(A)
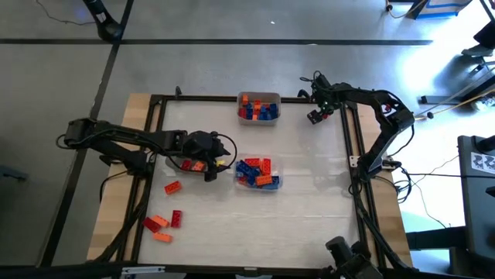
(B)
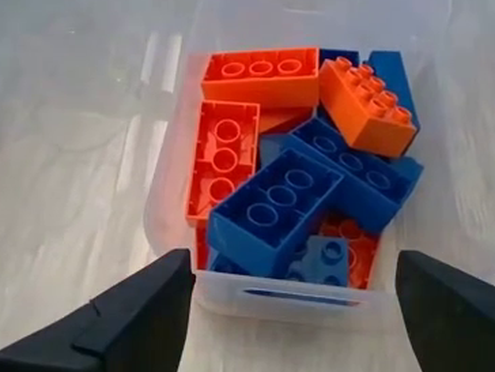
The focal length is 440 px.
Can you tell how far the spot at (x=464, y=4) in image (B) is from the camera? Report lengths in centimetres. 37.4 centimetres
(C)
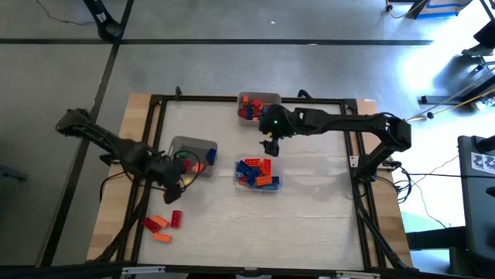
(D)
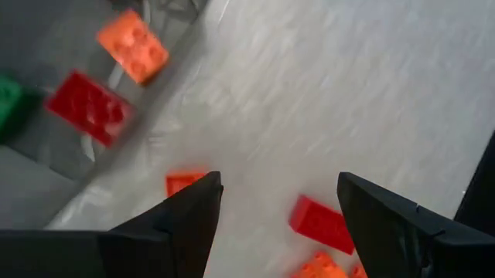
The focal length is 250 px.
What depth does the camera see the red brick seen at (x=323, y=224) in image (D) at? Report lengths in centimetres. 22.6 centimetres
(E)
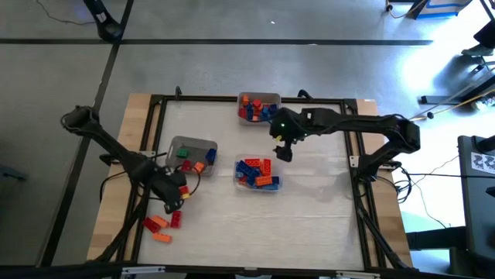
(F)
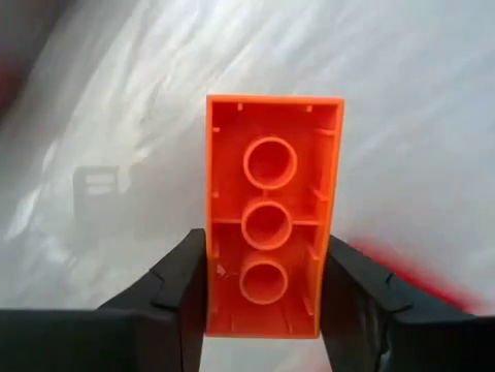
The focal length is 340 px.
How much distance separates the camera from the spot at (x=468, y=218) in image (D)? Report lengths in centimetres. 30.2 centimetres
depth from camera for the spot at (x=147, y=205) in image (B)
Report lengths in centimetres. 26.9 centimetres
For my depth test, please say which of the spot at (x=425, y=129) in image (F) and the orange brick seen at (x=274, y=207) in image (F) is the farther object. The spot at (x=425, y=129) in image (F)
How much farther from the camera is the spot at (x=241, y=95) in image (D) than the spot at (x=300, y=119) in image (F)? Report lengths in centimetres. 14.2 centimetres
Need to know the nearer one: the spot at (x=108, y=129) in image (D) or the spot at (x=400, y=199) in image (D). The spot at (x=400, y=199) in image (D)
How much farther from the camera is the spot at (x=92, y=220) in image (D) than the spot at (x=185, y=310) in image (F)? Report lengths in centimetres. 14.6 centimetres
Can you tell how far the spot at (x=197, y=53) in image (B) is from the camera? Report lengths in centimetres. 33.4 centimetres
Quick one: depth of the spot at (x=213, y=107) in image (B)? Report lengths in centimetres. 23.1 centimetres
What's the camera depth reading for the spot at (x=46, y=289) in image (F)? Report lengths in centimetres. 14.7 centimetres
